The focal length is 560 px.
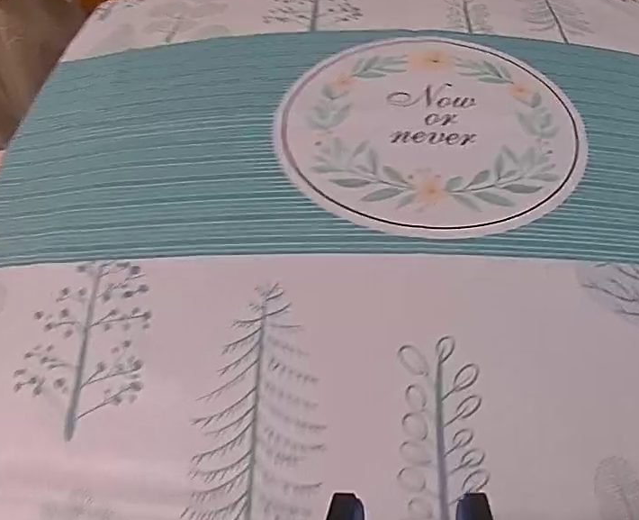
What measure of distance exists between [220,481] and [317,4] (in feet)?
1.327

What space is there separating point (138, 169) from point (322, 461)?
23.1 cm

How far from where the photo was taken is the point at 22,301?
0.305 m

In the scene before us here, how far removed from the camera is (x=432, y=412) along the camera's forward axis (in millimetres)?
236

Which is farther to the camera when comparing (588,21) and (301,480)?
(588,21)

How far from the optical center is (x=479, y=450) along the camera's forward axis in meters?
0.223

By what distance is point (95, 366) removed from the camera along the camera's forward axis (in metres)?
0.271

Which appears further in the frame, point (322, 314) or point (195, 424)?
point (322, 314)

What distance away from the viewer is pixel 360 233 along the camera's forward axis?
0.985 feet

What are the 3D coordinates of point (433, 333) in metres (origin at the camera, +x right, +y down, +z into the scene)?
(0.055, 0.035, 0.260)

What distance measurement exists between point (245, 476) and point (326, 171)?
0.183m

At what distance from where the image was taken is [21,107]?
1.155m

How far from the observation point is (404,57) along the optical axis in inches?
15.71

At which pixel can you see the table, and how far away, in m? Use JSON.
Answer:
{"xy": [337, 334], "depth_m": 0.265}

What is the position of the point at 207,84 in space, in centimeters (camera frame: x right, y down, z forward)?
(-8.8, -13.5, 40.3)

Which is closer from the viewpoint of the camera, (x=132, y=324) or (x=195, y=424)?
(x=195, y=424)

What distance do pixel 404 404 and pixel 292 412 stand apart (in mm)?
51

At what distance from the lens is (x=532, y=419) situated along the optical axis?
8.97 inches
